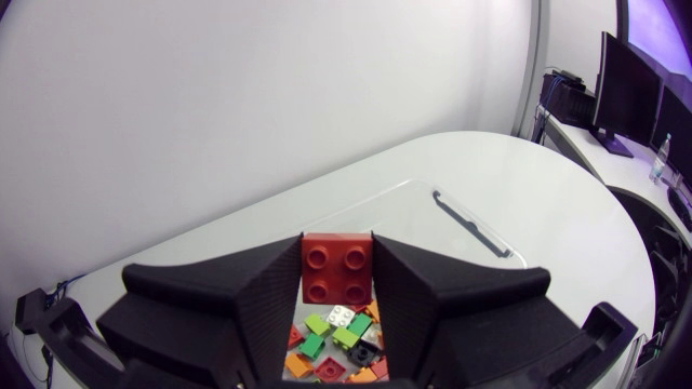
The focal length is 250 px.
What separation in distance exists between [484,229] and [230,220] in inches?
18.79

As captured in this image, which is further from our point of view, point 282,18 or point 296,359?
point 282,18

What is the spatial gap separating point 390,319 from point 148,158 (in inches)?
19.18

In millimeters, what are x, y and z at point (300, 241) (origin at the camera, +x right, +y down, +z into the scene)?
(-15, 27, 99)

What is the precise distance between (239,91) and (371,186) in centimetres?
35.2

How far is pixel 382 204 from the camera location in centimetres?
28.0

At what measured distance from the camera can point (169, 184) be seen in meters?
0.417

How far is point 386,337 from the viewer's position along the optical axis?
0.074 meters

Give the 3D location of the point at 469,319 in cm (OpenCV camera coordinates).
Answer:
(2.7, 2.9, 3.8)

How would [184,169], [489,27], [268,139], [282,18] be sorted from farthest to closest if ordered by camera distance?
[489,27] > [268,139] > [184,169] > [282,18]

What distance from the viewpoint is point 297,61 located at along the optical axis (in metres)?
0.445

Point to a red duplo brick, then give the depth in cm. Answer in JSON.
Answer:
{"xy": [336, 269], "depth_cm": 10.0}

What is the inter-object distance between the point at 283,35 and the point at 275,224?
0.376m

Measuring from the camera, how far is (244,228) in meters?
0.478

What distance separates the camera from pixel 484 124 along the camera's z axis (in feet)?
3.356

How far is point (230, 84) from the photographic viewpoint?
1.310ft

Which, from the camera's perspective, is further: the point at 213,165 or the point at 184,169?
the point at 213,165

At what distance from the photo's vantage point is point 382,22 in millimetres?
488
